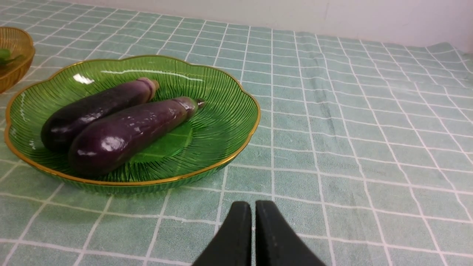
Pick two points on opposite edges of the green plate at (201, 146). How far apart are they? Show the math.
True size: about 23.6 cm
Opposite edges: (5, 136), (260, 114)
Apparent size = sqrt((260 - 5)^2 + (136 - 114)^2) = 256 px
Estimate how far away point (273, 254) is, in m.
0.082
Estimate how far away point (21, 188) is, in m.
0.289
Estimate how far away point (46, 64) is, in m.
0.487
